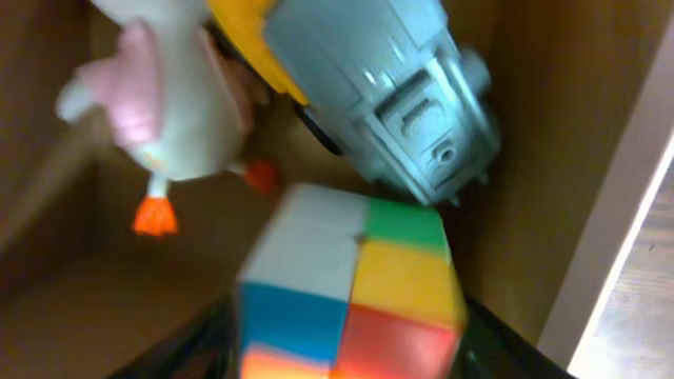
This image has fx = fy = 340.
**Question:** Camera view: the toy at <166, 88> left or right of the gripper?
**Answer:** left

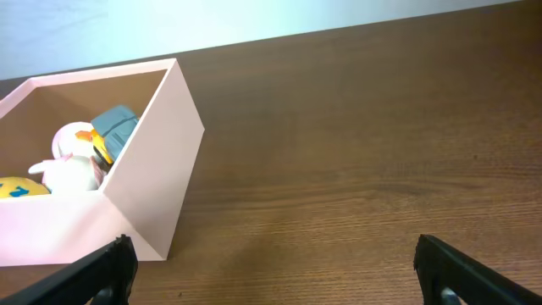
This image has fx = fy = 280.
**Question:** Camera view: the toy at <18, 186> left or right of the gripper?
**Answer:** left

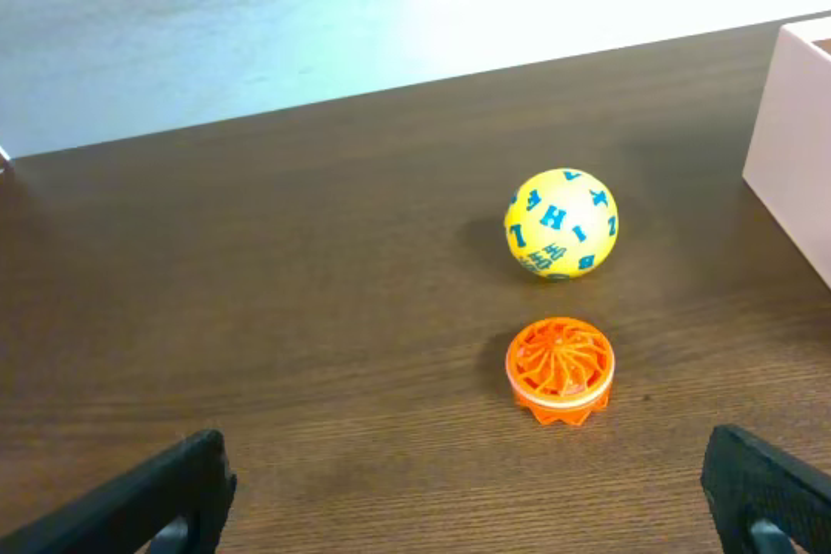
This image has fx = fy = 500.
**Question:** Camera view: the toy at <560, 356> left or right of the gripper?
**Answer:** right

